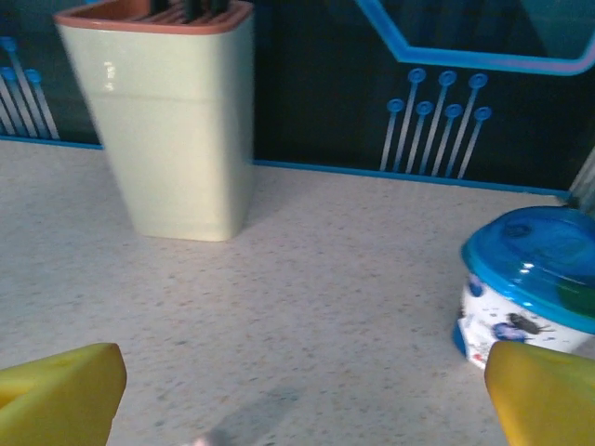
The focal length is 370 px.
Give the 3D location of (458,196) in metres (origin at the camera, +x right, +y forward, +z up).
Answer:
(0.206, 0.467, 0.039)

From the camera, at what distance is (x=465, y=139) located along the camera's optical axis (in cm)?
48.6

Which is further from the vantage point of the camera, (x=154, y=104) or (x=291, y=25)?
(x=291, y=25)

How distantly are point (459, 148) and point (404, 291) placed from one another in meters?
0.260

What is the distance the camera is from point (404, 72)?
44.6 centimetres

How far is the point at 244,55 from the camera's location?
305 mm

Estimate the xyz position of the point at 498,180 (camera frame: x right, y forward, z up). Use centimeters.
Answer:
(28.5, 51.5, 6.6)

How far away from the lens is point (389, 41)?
0.427 m

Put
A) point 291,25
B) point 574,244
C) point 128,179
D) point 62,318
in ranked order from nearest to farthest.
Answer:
point 574,244
point 62,318
point 128,179
point 291,25

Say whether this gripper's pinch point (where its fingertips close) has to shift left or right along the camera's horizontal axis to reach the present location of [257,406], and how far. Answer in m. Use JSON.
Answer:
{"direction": "left", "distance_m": 0.030}

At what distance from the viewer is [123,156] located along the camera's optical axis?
0.319 m

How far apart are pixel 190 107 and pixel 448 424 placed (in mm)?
296

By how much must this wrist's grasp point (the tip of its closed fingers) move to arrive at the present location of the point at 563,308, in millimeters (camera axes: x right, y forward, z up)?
(147, 109, -11)

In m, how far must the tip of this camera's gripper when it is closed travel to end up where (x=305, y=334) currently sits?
0.211

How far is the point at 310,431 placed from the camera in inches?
9.39

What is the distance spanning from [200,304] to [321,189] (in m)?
0.221

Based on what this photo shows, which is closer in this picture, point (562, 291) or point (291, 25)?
point (562, 291)

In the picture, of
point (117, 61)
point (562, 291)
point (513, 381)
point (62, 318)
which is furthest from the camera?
point (62, 318)

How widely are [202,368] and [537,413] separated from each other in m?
0.239

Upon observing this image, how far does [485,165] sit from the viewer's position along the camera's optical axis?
0.505 m

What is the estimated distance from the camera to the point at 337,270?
0.354 metres

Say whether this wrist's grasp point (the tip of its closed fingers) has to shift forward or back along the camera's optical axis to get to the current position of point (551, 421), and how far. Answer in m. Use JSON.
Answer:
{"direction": "back", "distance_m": 0.022}

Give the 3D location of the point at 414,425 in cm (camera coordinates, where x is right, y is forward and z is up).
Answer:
(7.8, 24.4, -13.4)

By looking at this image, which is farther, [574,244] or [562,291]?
[574,244]

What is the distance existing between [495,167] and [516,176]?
0.108ft

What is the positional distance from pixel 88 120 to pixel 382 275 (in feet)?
1.581

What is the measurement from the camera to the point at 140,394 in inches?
9.93
